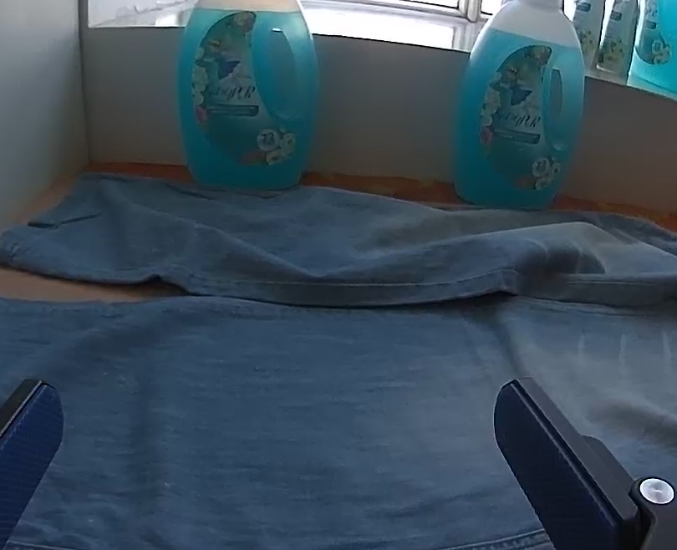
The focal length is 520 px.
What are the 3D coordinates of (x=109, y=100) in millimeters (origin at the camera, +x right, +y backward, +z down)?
(-304, -610, -231)

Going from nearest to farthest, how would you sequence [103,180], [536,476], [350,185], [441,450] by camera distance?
1. [536,476]
2. [441,450]
3. [103,180]
4. [350,185]

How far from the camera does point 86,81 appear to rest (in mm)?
597

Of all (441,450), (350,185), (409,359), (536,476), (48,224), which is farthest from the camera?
(350,185)

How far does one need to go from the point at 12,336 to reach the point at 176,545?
201 mm

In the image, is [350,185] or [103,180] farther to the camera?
[350,185]

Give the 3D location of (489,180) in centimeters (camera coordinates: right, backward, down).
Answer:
(18.5, -60.2, -11.1)

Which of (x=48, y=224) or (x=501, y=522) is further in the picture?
(x=48, y=224)

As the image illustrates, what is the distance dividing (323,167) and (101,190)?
28.7 cm

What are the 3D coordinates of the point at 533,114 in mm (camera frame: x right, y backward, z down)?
(233, -554, -182)

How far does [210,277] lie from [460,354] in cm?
20.3

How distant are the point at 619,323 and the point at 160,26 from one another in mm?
609

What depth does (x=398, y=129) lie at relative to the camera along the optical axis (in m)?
0.64

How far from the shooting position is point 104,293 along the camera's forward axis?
15.03 inches

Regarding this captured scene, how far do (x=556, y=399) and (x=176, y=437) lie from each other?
0.24 m

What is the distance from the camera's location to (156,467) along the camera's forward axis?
248mm

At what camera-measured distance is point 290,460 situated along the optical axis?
26.7cm

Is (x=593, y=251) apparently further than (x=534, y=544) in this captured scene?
Yes

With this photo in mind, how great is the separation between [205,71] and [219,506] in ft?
1.52

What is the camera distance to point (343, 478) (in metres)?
0.26

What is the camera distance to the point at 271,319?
0.37 m

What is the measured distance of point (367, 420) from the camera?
29.9 cm

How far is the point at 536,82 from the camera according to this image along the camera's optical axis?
533 mm
